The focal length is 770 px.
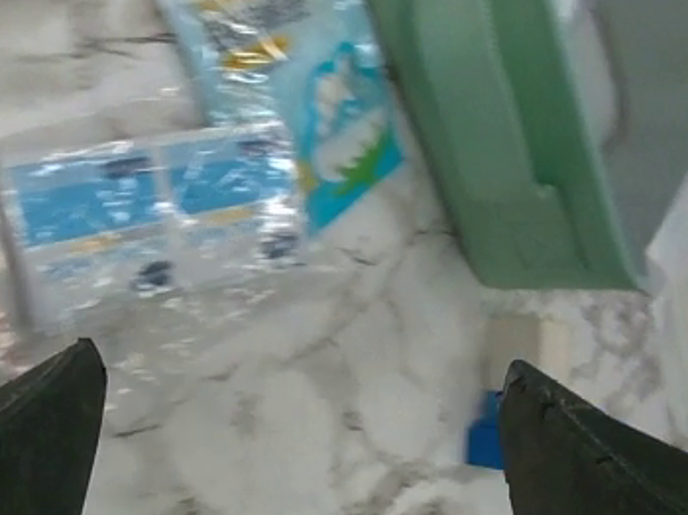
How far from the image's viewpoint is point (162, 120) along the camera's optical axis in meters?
0.259

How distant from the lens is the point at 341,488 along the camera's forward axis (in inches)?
12.64

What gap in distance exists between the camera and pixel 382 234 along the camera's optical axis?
34.7cm

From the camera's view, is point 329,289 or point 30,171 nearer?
point 30,171

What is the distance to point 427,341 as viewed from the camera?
1.218ft

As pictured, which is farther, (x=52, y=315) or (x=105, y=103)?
(x=105, y=103)

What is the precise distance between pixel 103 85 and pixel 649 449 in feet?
0.662

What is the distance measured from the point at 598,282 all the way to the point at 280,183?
171 mm

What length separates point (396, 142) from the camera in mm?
344

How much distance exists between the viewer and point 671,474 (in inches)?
3.52

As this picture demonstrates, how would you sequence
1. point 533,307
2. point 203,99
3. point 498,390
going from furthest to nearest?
point 533,307 → point 498,390 → point 203,99

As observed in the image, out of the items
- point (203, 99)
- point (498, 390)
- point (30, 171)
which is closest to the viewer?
point (30, 171)

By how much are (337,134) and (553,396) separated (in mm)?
206

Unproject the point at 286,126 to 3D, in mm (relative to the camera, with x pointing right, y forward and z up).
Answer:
(-21, 282, 47)

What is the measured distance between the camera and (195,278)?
25.3 cm

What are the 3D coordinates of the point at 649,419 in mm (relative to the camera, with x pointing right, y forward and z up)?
(233, 586, -124)

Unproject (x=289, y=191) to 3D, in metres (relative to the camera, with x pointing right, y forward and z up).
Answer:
(-0.019, 0.273, 0.023)

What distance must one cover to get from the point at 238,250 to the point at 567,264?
17.2 centimetres

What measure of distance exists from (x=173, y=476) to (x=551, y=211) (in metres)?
0.198

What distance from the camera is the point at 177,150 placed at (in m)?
0.249

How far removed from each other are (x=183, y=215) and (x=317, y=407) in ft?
0.348

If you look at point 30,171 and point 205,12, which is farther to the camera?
point 205,12

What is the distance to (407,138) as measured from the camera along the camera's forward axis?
365 mm
